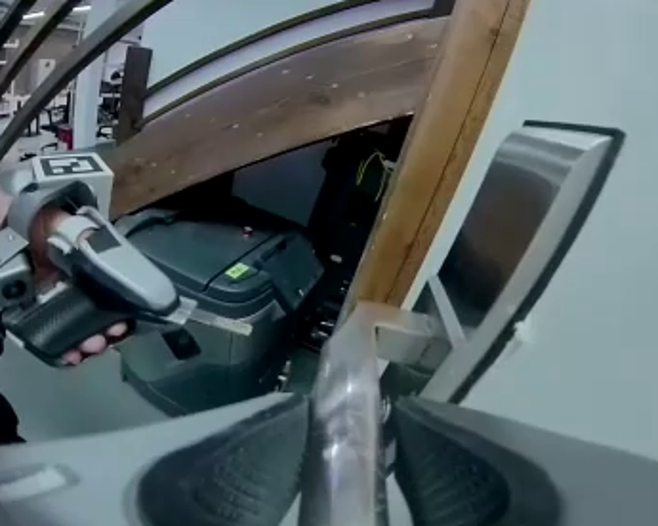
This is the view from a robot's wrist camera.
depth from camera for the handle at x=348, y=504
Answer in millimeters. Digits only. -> 80
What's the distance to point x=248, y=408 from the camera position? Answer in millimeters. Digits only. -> 90
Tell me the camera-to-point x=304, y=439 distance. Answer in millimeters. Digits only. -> 101
